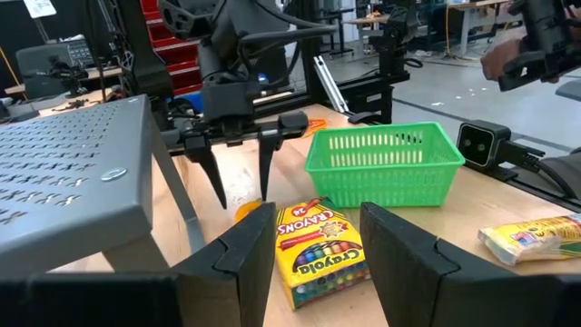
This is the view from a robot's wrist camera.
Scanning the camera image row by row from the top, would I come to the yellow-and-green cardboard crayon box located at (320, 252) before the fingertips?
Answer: No.
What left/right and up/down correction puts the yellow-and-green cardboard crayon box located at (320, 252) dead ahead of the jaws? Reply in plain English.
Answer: To center the yellow-and-green cardboard crayon box located at (320, 252) on the tool axis, the gripper moves 12 millimetres to the right and 92 millimetres down.
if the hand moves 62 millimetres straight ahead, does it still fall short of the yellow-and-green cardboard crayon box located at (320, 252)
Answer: Yes.
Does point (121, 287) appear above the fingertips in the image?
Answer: No.
